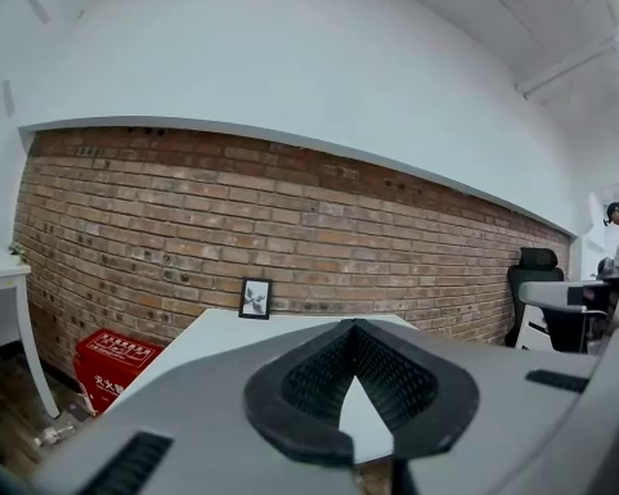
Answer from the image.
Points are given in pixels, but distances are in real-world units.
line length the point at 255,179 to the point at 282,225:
21.8 cm
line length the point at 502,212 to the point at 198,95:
188.0 cm
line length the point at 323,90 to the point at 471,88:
110.4 cm
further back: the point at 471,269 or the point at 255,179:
the point at 471,269
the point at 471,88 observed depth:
73.5 cm
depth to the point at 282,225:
77.6 cm
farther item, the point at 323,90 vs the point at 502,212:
the point at 502,212
